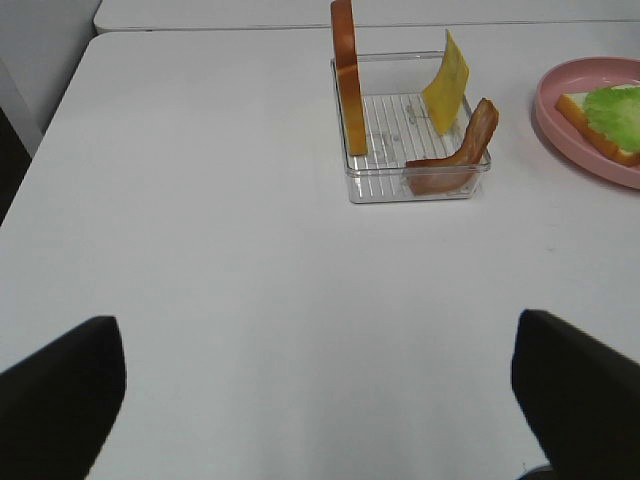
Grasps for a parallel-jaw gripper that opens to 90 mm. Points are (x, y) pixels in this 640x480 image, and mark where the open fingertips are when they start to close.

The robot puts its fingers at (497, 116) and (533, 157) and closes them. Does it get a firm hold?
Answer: No

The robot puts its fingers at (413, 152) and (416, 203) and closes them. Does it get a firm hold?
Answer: Yes

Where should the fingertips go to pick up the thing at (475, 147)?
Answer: [[407, 156], [419, 198]]

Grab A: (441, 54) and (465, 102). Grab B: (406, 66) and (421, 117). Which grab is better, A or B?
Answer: A

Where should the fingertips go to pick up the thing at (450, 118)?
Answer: [[432, 78], [472, 74]]

